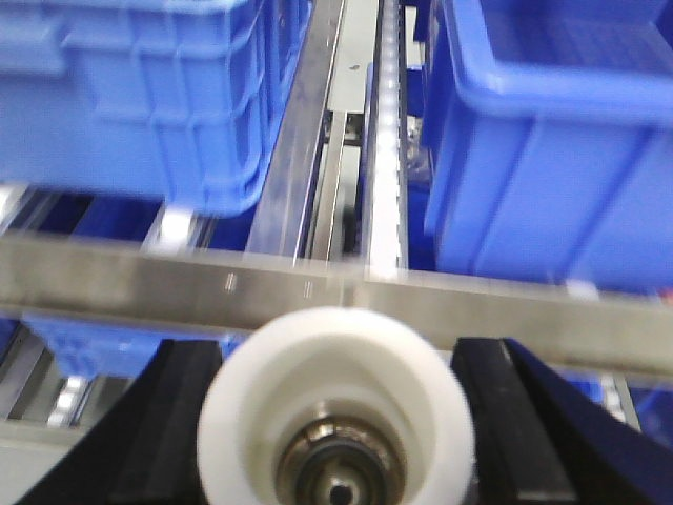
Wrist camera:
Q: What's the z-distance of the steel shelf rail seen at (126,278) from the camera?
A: roughly 386 mm
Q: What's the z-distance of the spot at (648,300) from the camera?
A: roughly 388 mm
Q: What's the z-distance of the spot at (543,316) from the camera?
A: roughly 382 mm
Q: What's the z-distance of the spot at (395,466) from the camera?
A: roughly 100 mm
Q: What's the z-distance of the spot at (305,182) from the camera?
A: roughly 437 mm
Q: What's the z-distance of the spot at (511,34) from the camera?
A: roughly 663 mm
